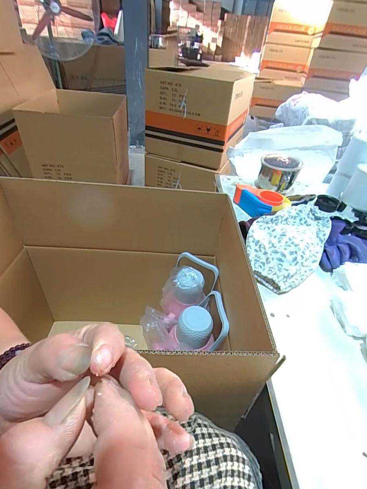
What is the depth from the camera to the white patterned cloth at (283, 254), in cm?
67.7
